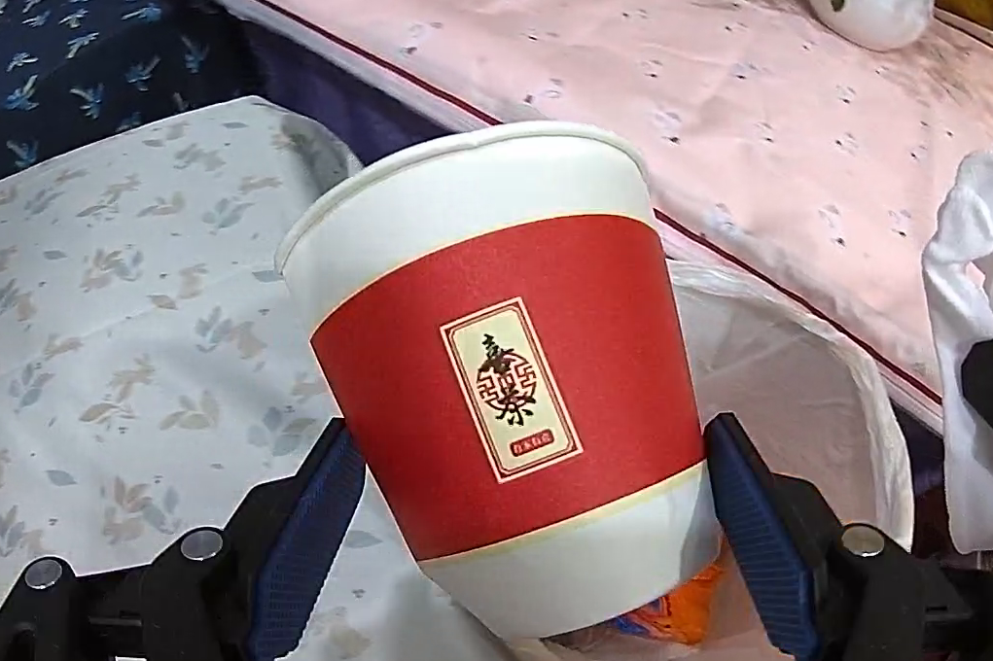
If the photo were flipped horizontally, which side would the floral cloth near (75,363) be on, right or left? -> right
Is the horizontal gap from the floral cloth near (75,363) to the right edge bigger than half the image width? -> yes
